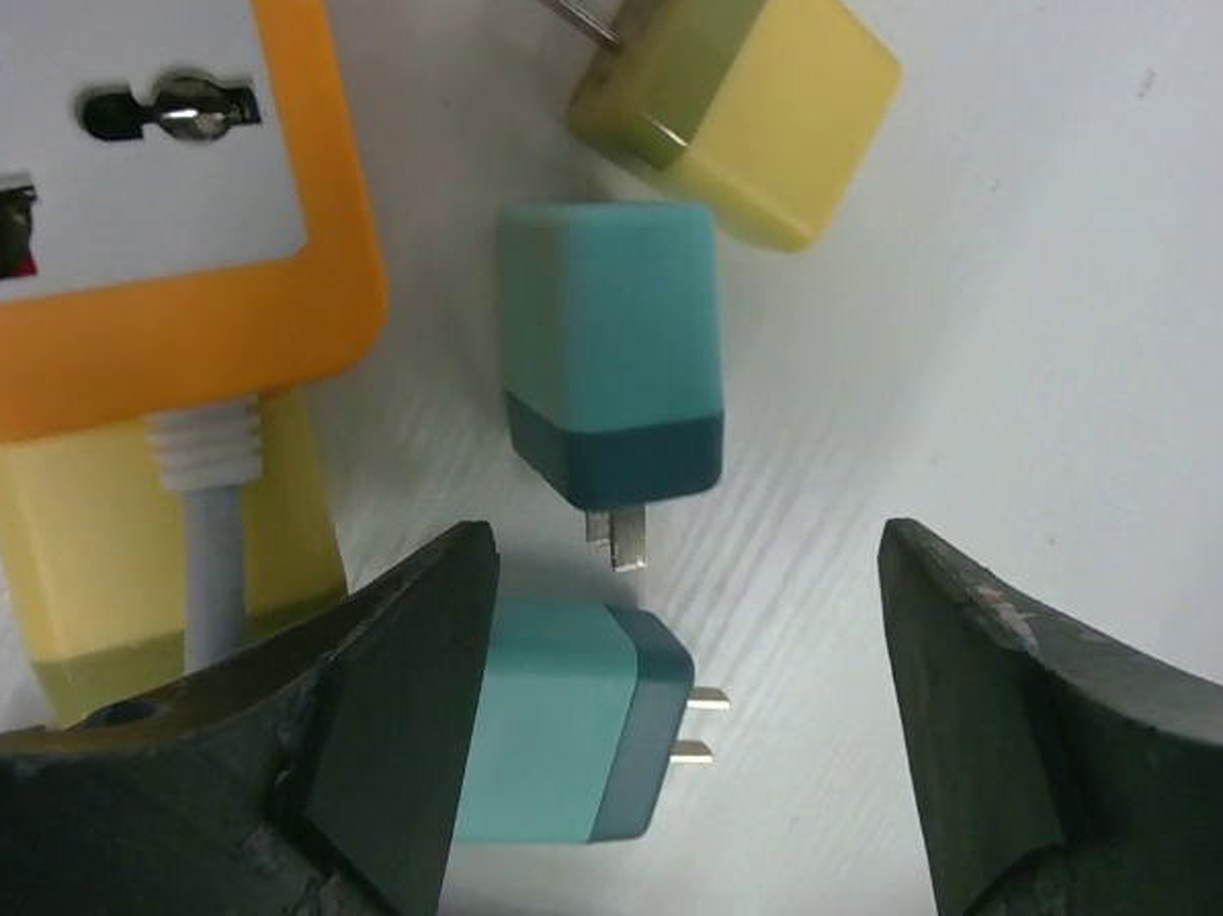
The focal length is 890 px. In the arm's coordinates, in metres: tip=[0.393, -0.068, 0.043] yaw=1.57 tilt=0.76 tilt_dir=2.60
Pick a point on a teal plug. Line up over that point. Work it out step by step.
Teal plug: pixel (609, 261)
Going straight down, the gripper lands at: (654, 513)
Gap right in the image ≈ -0.015 m
Gap up in the image ≈ 0.046 m
Image right, in the arm's axes = (cos(yaw), sin(yaw)) = (cos(1.57), sin(1.57)) = (0.001, 1.000)
Image up, in the arm's axes = (-sin(yaw), cos(yaw)) = (-1.000, 0.001)
Move = gap right · image right + gap up · image up = -0.015 · (0.001, 1.000) + 0.046 · (-1.000, 0.001) = (-0.046, -0.015) m
Target = tip + move = (0.393, -0.068) + (-0.046, -0.015) = (0.347, -0.083) m
Length of the move = √((-0.046)² + (-0.015)²) = 0.048 m
Already lined up (within 0.02 m)? 0.048 ≥ 0.02, so no
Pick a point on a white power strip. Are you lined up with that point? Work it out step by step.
White power strip: pixel (95, 9)
Going straight down, the gripper lands at: (654, 513)
Gap right in the image ≈ -0.071 m
Gap up in the image ≈ 0.074 m
Image right, in the arm's axes = (cos(yaw), sin(yaw)) = (cos(1.57), sin(1.57)) = (0.001, 1.000)
Image up, in the arm's axes = (-sin(yaw), cos(yaw)) = (-1.000, 0.001)
Move = gap right · image right + gap up · image up = -0.071 · (0.001, 1.000) + 0.074 · (-1.000, 0.001) = (-0.074, -0.071) m
Target = tip + move = (0.393, -0.068) + (-0.074, -0.071) = (0.319, -0.139) m
Length of the move = √((-0.074)² + (-0.071)²) = 0.103 m
Lined up (within 0.02 m)? 0.103 ≥ 0.02, so no
